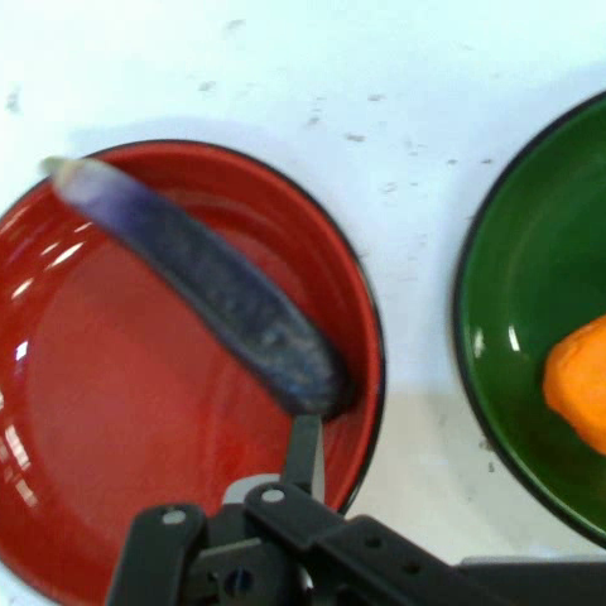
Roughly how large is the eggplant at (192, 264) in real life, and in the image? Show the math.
True size ~ 18.2 cm
Edge pixels: (80, 158), (341, 405)
Size in pixels = sqrt((341 - 80)**2 + (405 - 158)**2) = 359 px
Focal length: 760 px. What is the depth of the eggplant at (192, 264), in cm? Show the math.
Distance from the camera = focal length * true size / size in pixels = 760 * 18.2 / 359 = 38.5 cm
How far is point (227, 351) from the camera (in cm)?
37.1
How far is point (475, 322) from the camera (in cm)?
35.6
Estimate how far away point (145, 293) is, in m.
0.420
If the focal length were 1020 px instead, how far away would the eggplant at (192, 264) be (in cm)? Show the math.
Distance from the camera = focal length * true size / size in pixels = 1020 * 18.2 / 359 = 51.7 cm
